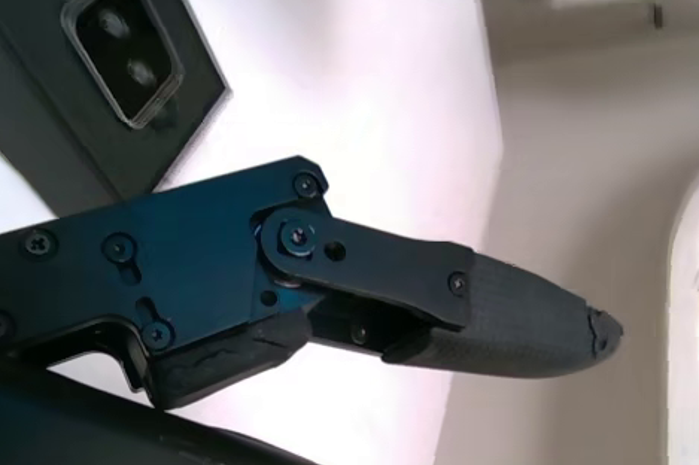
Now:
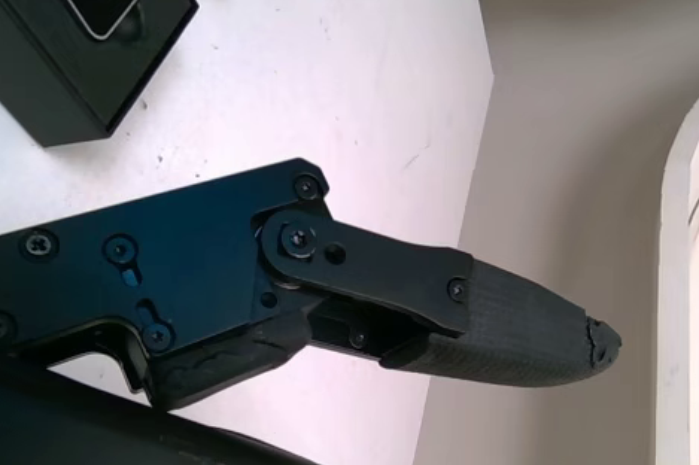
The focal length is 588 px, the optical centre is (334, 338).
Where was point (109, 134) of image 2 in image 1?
hidden
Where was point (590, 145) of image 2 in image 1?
[597, 212]
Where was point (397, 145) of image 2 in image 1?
[410, 212]
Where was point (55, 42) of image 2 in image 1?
[87, 128]
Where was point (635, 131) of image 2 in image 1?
[641, 200]
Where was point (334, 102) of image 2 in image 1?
[351, 172]
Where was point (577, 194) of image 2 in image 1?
[584, 260]
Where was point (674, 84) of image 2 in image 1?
[678, 155]
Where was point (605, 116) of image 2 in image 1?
[611, 185]
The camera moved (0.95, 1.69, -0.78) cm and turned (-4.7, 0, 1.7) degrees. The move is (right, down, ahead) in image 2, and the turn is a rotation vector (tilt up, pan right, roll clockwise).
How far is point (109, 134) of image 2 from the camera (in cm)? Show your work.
Same point in image 1: hidden, so can't triangulate
Estimated depth ≈ 22.0 cm
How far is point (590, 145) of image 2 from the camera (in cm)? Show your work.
Same point in image 1: (597, 212)
Lens distortion: small
Corrected for the turn = (597, 212) rotated by (4.7, 0, -1.7) degrees = (598, 153)
Shift in x = 598 - 590 = 8 px, too small to triangulate
Estimated depth ≈ 98.6 cm
